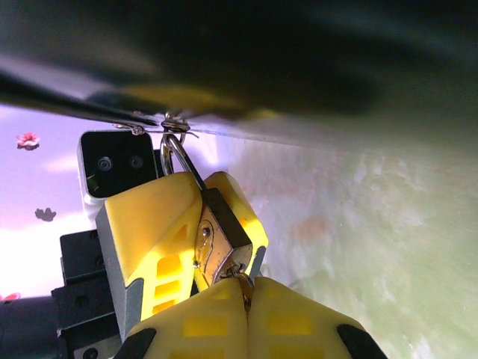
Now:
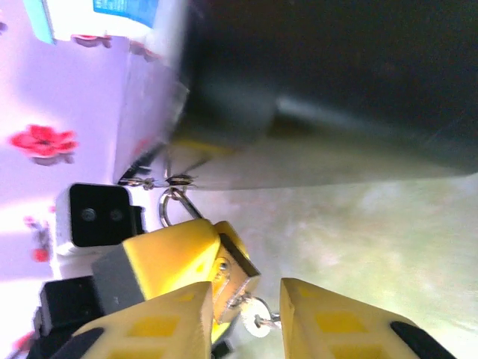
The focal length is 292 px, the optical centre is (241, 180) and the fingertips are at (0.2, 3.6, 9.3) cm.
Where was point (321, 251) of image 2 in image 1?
[401, 206]
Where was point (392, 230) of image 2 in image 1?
out of view
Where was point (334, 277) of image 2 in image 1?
[415, 241]
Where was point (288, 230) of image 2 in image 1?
[359, 175]
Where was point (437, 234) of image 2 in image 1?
out of view
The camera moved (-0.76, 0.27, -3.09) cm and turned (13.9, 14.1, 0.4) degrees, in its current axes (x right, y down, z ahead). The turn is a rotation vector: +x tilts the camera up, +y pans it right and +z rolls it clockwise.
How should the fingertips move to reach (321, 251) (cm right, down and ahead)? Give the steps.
Same point in image 1: (401, 206)
Lens distortion: small
Corrected for the turn = (401, 206) rotated by (-13.9, -14.1, -0.4) degrees = (323, 274)
Shift in y = 274 - 251 = 23 px
Pixels from centre = 274 - 180 = 94 px
Depth = (focal length * move down - pixels from centre * move ahead) / shift = (292 * 0.27 - 94 * (-3.09)) / 23 = (78.84 - (-290.46)) / 23 = 369.3 / 23 = 16.1 cm
Right of the camera = (x - centre x) * depth / focal length = (321 - 241) * 16.1 / 292 = 4.4 cm
Down from the camera = (y - centre y) * depth / focal length = (251 - 180) * 16.1 / 292 = 3.9 cm
Offset = (right, down, depth) - fingertips = (4.4, 3.9, 16.1) - (0.2, 3.6, 9.3) = (4.2, 0.3, 6.8) cm
Would closing now pinch that exact spot? no
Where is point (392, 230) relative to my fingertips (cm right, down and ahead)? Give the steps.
Same point in image 1: out of view, so can't triangulate
Depth: about 12.2 cm
Right of the camera = (x - centre x) * depth / focal length = (392 - 241) * 12.2 / 292 = 6.3 cm
Down from the camera = (y - centre y) * depth / focal length = (230 - 180) * 12.2 / 292 = 2.1 cm
Offset = (right, down, depth) - fingertips = (6.3, 2.1, 12.2) - (0.2, 3.6, 9.3) = (6.1, -1.5, 2.9) cm
Would closing now pinch that exact spot? no
